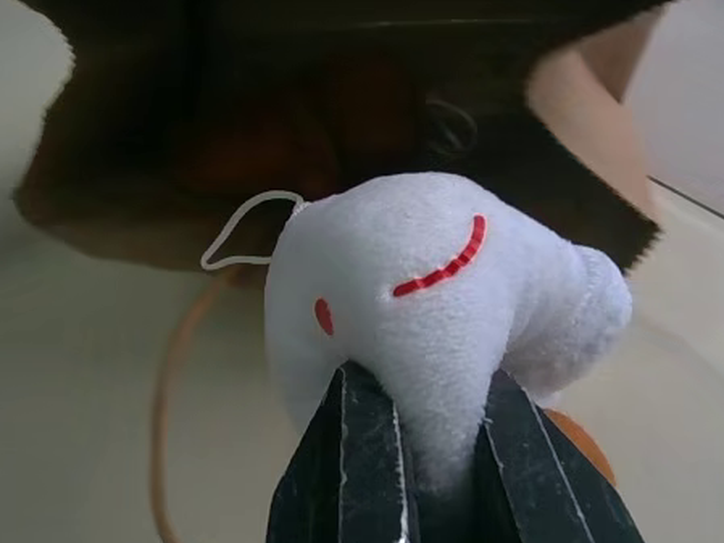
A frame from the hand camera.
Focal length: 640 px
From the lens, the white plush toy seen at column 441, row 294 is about 7.7 cm away.
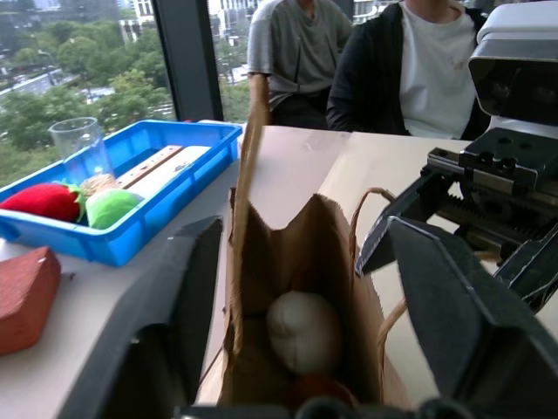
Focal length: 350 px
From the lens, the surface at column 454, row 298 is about 7.1 cm away.
